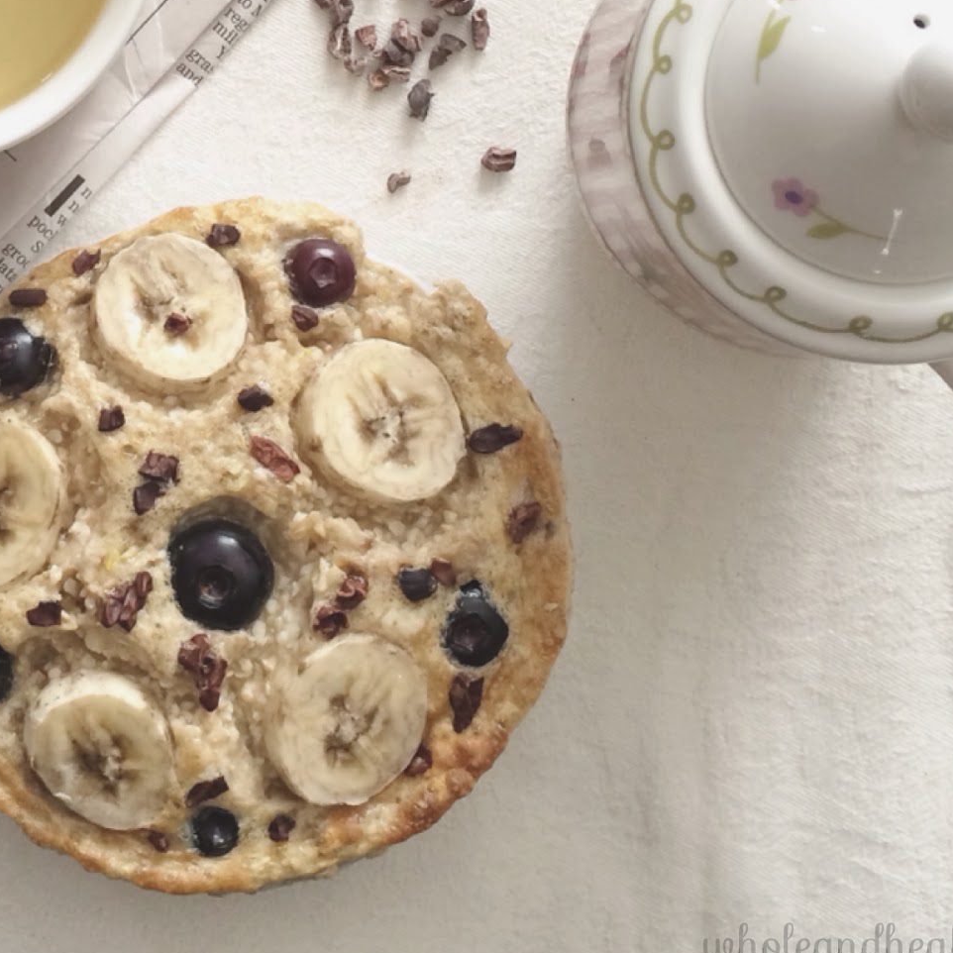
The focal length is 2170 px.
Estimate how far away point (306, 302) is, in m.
0.366
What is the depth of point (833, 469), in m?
0.394
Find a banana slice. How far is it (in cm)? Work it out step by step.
Pixel: (348, 719)
Edge pixels: (300, 795), (395, 647)
Span in pixels = √((395 − 300)² + (795 − 647)²) = 176 px
True span ≈ 2.9 cm
Depth = focal length × true span / span in pixels = 2170 × 2.9 / 176 = 35.8 cm
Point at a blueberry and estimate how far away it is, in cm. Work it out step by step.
Pixel: (219, 574)
Edge pixels: (193, 524), (246, 626)
Span in pixels = √((246 − 193)² + (626 − 524)²) = 115 px
True span ≈ 1.9 cm
Depth = focal length × true span / span in pixels = 2170 × 1.9 / 115 = 35.9 cm
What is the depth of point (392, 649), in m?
0.354
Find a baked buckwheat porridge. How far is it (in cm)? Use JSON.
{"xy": [224, 552], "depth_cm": 35.5}
